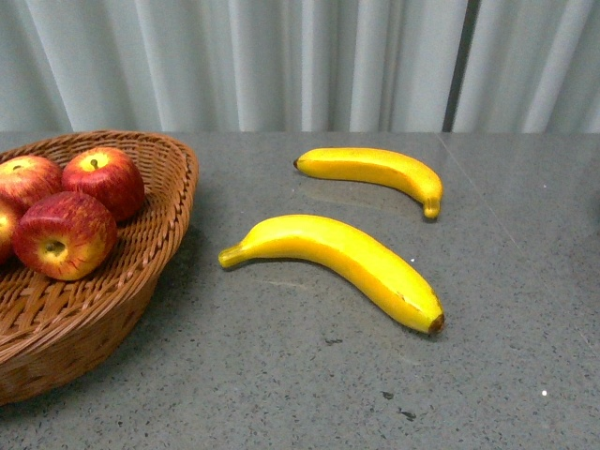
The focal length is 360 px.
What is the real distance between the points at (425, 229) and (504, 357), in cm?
16.2
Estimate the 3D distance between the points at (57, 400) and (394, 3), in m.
0.649
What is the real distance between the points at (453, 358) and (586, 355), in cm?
9.7
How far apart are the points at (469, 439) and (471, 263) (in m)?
0.169
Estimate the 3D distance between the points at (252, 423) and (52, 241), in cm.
20.6
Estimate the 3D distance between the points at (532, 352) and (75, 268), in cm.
35.6
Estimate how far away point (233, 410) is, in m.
0.230
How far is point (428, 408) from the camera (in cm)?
23.0
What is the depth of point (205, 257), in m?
0.355
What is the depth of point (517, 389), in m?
0.241
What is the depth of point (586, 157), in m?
0.558
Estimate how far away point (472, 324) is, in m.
0.286
